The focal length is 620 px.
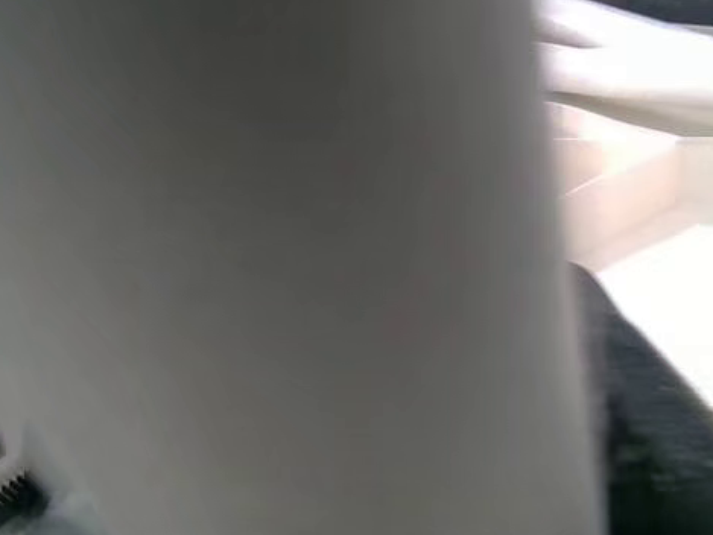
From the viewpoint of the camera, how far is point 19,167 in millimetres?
47

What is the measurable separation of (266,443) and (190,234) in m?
0.02

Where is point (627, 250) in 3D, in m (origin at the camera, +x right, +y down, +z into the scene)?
(0.117, -0.007, 0.272)

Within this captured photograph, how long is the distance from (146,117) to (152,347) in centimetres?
2.0

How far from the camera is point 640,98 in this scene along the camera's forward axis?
0.33 meters

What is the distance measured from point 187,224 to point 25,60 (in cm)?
1.6

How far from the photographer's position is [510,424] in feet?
0.20

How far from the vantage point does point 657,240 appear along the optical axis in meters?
0.27

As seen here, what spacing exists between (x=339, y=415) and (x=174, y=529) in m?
0.02

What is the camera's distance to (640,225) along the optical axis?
28.1 centimetres

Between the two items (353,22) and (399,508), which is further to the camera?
(399,508)

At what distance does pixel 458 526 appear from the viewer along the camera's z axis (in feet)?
0.21

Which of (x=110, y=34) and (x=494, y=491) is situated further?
(x=494, y=491)

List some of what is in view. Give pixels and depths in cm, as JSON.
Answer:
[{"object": "leg", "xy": [228, 248], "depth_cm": 4.7}]

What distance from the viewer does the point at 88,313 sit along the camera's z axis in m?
0.05

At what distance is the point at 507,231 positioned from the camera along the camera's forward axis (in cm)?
5.0

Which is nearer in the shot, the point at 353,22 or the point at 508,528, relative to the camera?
the point at 353,22

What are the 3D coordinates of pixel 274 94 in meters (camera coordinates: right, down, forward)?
(-0.006, -0.012, 0.042)
